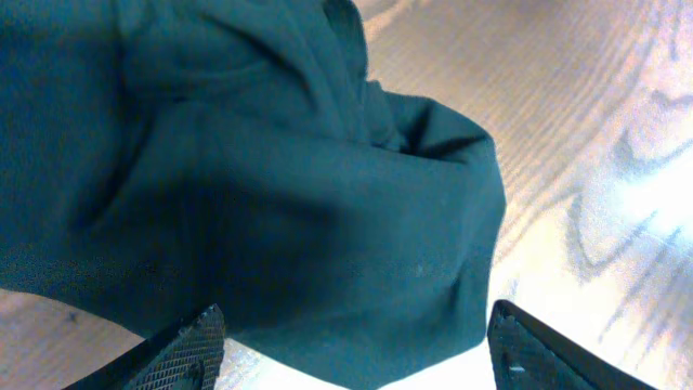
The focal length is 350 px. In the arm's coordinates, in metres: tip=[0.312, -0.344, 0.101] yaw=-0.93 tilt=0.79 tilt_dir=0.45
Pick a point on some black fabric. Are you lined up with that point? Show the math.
Black fabric: pixel (275, 191)
Spot straight below the gripper: (318, 316)
Offset right in the picture: about -0.022 m
Offset up in the picture: about 0.053 m
Picture right, in the arm's axes = (cos(yaw), sin(yaw)) = (cos(-0.93), sin(-0.93)) = (0.598, -0.802)
Picture up, in the arm's axes = (-sin(yaw), cos(yaw)) = (0.802, 0.598)
Move = offset right * picture right + offset up * picture up = -0.022 * (0.598, -0.802) + 0.053 * (0.802, 0.598) = (0.029, 0.049) m
New position = tip + move = (0.312, -0.344) + (0.029, 0.049) = (0.341, -0.295) m
Distance to move = sqrt(0.029^2 + 0.049^2) = 0.057 m
Lined up (within 0.02 m)? 0.057 >= 0.02, so no
